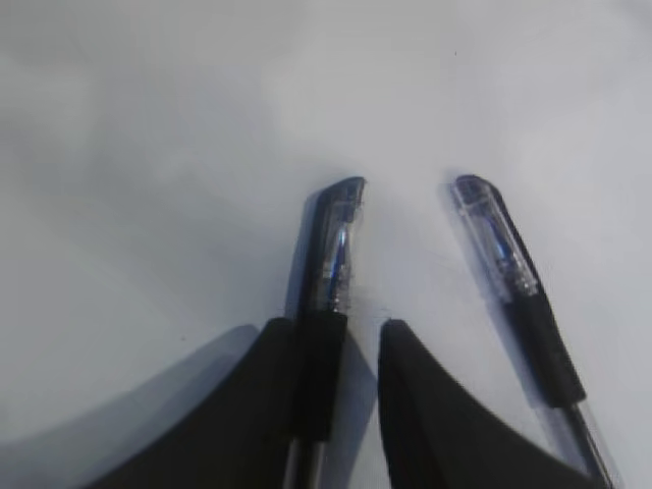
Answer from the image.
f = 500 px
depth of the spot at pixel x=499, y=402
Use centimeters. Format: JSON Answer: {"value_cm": 13.4}
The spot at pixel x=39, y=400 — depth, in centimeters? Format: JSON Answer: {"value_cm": 11.1}
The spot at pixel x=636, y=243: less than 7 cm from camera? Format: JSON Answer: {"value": false}
